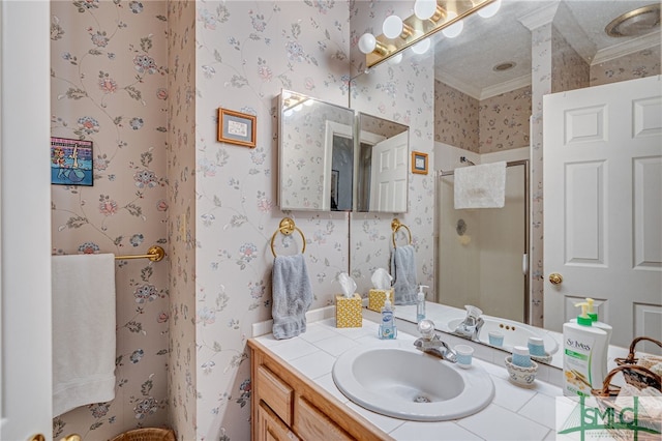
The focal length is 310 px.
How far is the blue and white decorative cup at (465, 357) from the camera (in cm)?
97.5
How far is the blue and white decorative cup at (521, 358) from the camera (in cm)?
89.0
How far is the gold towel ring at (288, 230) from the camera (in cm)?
134.5
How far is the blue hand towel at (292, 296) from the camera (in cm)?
128.3
